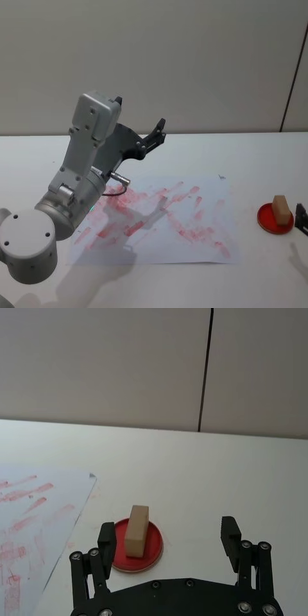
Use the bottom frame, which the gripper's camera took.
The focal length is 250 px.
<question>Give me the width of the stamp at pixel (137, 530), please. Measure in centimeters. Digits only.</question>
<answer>2.0</answer>
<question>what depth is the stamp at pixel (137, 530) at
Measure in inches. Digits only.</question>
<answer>10.1</answer>
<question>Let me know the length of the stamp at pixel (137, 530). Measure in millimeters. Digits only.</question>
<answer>54</answer>
